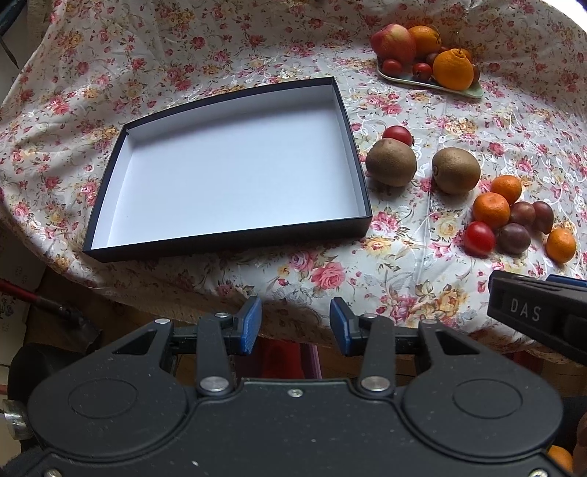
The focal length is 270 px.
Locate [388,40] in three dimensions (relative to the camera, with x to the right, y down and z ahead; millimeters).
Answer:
(142, -305, 322)

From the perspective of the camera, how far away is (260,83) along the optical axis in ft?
1.289

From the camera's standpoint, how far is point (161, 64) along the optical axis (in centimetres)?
38.0

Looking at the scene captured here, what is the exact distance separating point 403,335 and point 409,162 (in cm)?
20.7

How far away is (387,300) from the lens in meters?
0.227

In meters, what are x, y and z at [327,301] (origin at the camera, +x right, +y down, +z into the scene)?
(0.027, 0.053, 0.231)

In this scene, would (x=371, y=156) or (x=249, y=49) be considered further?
(x=249, y=49)

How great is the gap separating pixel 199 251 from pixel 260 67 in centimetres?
35.6

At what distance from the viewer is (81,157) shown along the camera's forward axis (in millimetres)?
339

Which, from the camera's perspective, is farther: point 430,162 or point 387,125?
point 387,125

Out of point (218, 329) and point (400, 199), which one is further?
point (400, 199)

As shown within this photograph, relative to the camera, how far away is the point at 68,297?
710 mm

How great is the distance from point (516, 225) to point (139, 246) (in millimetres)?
385

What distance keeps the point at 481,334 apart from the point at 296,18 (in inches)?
22.07

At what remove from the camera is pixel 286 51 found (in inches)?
16.82

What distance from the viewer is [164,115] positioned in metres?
0.334

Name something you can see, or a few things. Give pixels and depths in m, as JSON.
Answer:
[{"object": "black box", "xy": [228, 242], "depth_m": 0.250}]

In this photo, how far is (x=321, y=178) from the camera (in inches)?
11.47
